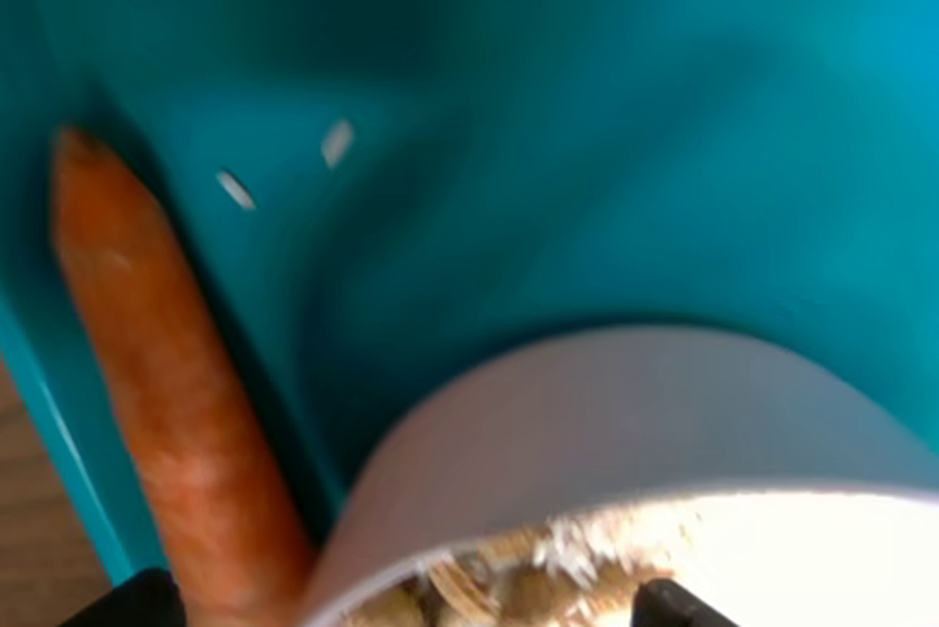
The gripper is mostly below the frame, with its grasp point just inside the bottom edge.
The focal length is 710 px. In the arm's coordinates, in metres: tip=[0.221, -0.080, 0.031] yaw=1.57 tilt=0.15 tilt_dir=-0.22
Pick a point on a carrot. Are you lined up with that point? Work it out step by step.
Carrot: pixel (237, 541)
Spot straight below the gripper: (410, 481)
Gap right in the picture ~ -0.029 m
Gap up in the picture ~ -0.011 m
Picture right, in the arm's axes = (cos(yaw), sin(yaw)) = (cos(1.57), sin(1.57)) = (0.001, 1.000)
Picture up, in the arm's axes = (-sin(yaw), cos(yaw)) = (-1.000, 0.001)
Move = gap right * picture right + gap up * picture up = -0.029 * (0.001, 1.000) + (-0.011) * (-1.000, 0.001) = (0.011, -0.029) m
New position = tip + move = (0.221, -0.080) + (0.011, -0.029) = (0.232, -0.109) m
Length of the move = sqrt(0.011**2 + (-0.029)**2) = 0.031 m
Lined up (within 0.02 m)? 0.031 >= 0.02, so no
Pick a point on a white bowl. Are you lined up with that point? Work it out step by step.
White bowl: pixel (621, 441)
Spot straight below the gripper: (410, 481)
Gap right in the picture ~ 0.027 m
Gap up in the picture ~ 0.023 m
Picture right, in the arm's axes = (cos(yaw), sin(yaw)) = (cos(1.57), sin(1.57)) = (0.001, 1.000)
Picture up, in the arm's axes = (-sin(yaw), cos(yaw)) = (-1.000, 0.001)
Move = gap right * picture right + gap up * picture up = 0.027 * (0.001, 1.000) + 0.023 * (-1.000, 0.001) = (-0.023, 0.027) m
New position = tip + move = (0.221, -0.080) + (-0.023, 0.027) = (0.198, -0.053) m
Length of the move = sqrt((-0.023)**2 + 0.027**2) = 0.035 m
Lined up (within 0.02 m)? 0.035 >= 0.02, so no
